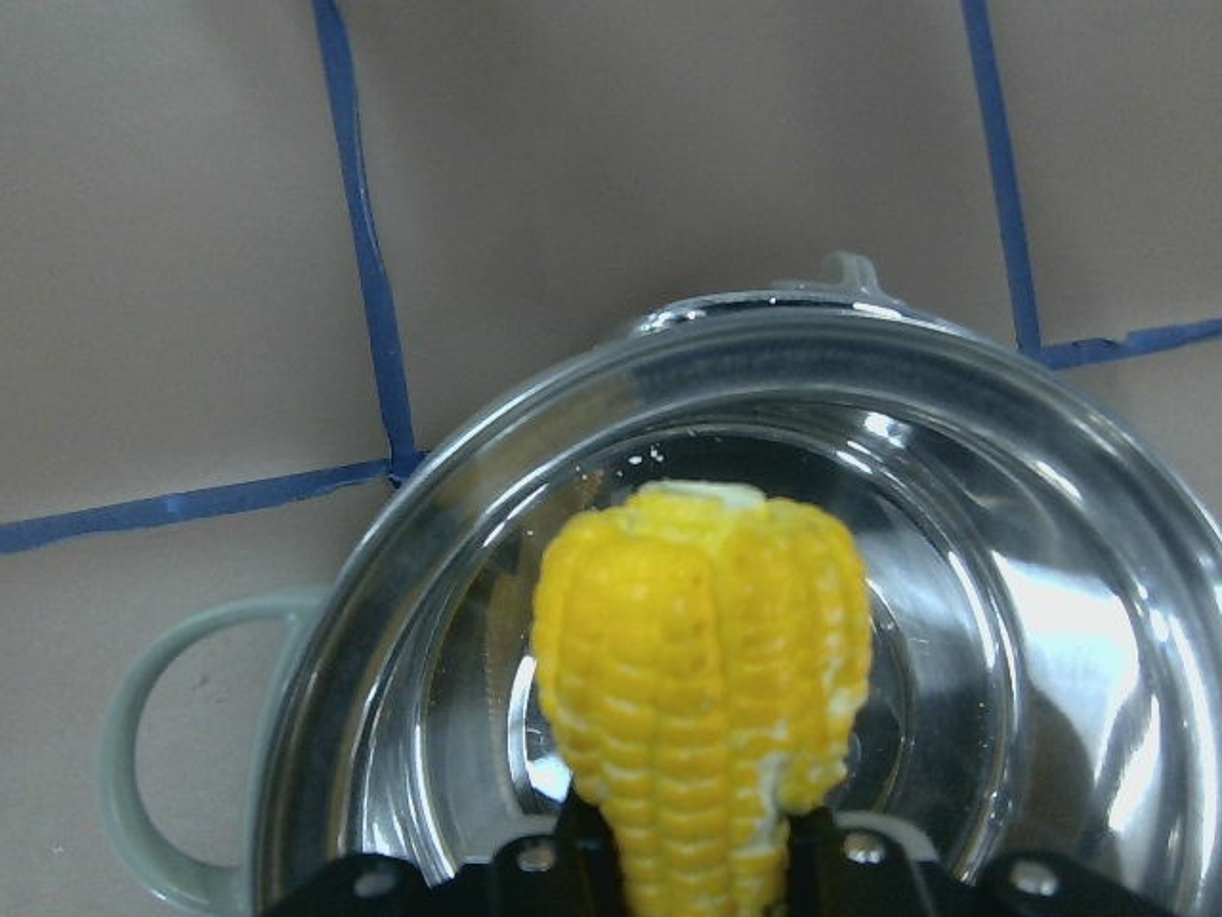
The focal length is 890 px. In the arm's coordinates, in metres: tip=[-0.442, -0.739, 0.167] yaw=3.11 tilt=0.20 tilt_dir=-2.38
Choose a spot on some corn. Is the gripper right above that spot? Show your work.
Corn: at (701, 631)
Where the gripper would land: (684, 779)
Offset right in the picture ~ -0.004 m
Offset up in the picture ~ 0.033 m
Picture right, in the arm's axes = (cos(yaw), sin(yaw)) = (cos(3.11), sin(3.11)) = (-1.000, 0.032)
Picture up, in the arm's axes = (-sin(yaw), cos(yaw)) = (-0.032, -1.000)
Move = offset right * picture right + offset up * picture up = -0.004 * (-1.000, 0.032) + 0.033 * (-0.032, -1.000) = (0.003, -0.033) m
New position = tip + move = (-0.442, -0.739) + (0.003, -0.033) = (-0.439, -0.772) m
Distance to move = sqrt(0.003**2 + (-0.033)**2) = 0.033 m
Lined up (within 0.02 m)? 0.033 >= 0.02, so no
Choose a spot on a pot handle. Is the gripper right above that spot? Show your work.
Pot handle: at (193, 883)
Where the gripper would land: (684, 779)
Offset right in the picture ~ -0.098 m
Offset up in the picture ~ -0.030 m
Picture right, in the arm's axes = (cos(yaw), sin(yaw)) = (cos(3.11), sin(3.11)) = (-1.000, 0.032)
Picture up, in the arm's axes = (-sin(yaw), cos(yaw)) = (-0.032, -1.000)
Move = offset right * picture right + offset up * picture up = -0.098 * (-1.000, 0.032) + (-0.030) * (-0.032, -1.000) = (0.099, 0.027) m
New position = tip + move = (-0.442, -0.739) + (0.099, 0.027) = (-0.343, -0.712) m
Distance to move = sqrt(0.099**2 + 0.027**2) = 0.103 m
Lined up (within 0.02 m)? 0.103 >= 0.02, so no
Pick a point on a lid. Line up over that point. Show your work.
Lid: at (1045, 581)
Where the gripper would land: (684, 779)
Offset right in the picture ~ 0.118 m
Offset up in the picture ~ 0.025 m
Picture right, in the arm's axes = (cos(yaw), sin(yaw)) = (cos(3.11), sin(3.11)) = (-1.000, 0.032)
Picture up, in the arm's axes = (-sin(yaw), cos(yaw)) = (-0.032, -1.000)
Move = offset right * picture right + offset up * picture up = 0.118 * (-1.000, 0.032) + 0.025 * (-0.032, -1.000) = (-0.119, -0.021) m
New position = tip + move = (-0.442, -0.739) + (-0.119, -0.021) = (-0.561, -0.760) m
Distance to move = sqrt((-0.119)**2 + (-0.021)**2) = 0.121 m
Already lined up (within 0.02 m)? 0.121 >= 0.02, so no
